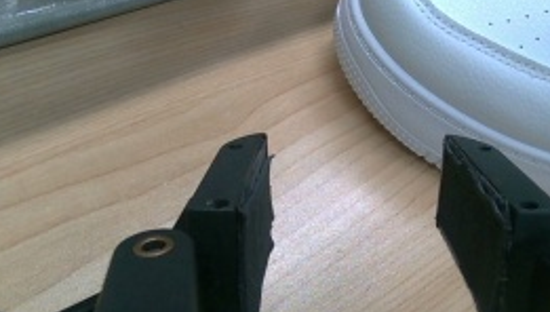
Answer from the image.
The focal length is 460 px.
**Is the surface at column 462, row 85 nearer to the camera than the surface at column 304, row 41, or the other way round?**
The surface at column 462, row 85.

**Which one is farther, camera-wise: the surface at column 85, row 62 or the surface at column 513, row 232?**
The surface at column 85, row 62.

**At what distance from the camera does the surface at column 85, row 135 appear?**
Approx. 6.9 in.

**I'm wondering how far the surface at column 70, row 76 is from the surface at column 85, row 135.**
Approx. 1.2 in.

